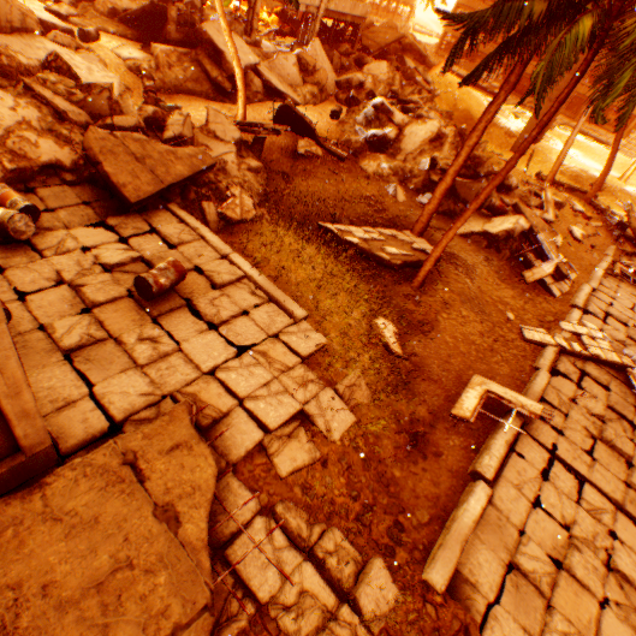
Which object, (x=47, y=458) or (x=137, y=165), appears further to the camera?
(x=137, y=165)

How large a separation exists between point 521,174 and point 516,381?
16.3 meters

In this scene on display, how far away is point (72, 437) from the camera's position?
5541mm

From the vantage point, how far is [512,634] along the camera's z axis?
20.3 feet

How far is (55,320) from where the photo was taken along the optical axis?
6748mm

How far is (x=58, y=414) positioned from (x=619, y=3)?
12.2 m

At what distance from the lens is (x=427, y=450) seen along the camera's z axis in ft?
28.3

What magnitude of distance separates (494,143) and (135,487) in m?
40.4

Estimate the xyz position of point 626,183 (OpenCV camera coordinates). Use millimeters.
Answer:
(26793, -11622, 34783)

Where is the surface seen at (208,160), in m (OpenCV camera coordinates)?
(-3.34, -4.77, 11.80)

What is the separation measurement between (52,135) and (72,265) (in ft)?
15.9

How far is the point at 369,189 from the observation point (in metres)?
16.5

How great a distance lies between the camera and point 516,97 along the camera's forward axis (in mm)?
45061

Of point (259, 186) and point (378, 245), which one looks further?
point (259, 186)

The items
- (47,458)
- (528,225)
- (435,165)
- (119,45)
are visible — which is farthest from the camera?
(119,45)

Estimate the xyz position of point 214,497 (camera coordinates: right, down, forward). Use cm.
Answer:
(-156, 269, 562)

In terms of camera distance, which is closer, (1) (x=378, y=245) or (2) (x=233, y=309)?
(2) (x=233, y=309)

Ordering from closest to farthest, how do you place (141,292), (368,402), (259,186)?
(141,292)
(368,402)
(259,186)

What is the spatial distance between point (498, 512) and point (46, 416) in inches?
330

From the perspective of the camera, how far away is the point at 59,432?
18.1 ft

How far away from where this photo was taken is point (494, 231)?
50.9 feet

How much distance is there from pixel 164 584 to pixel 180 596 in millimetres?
239

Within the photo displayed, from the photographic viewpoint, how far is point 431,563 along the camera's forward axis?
6.53 meters
